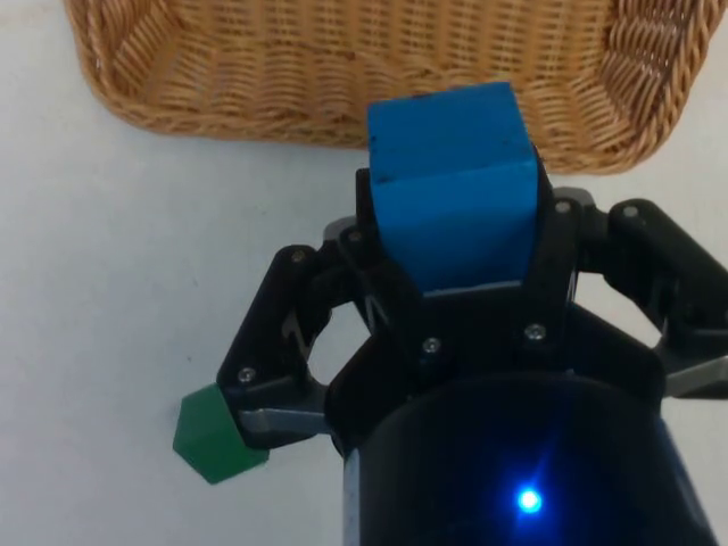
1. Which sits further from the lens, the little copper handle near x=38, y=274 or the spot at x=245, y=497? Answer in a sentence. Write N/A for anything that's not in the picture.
N/A
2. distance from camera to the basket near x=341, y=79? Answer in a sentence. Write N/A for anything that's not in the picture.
The basket near x=341, y=79 sits about 14.2 inches away.
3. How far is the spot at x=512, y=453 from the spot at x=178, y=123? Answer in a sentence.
I get 11.0 inches.
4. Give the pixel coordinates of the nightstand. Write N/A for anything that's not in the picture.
N/A
